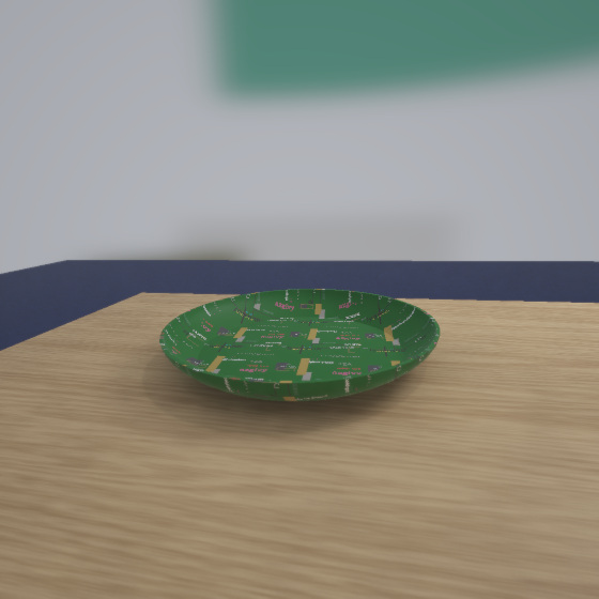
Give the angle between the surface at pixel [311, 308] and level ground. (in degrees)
38 degrees
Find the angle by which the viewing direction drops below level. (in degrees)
15 degrees
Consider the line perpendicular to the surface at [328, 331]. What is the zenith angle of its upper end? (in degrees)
0 degrees
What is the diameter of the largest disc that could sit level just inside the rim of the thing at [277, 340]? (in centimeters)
21 centimeters
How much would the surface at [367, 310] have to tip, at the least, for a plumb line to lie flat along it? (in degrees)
48 degrees
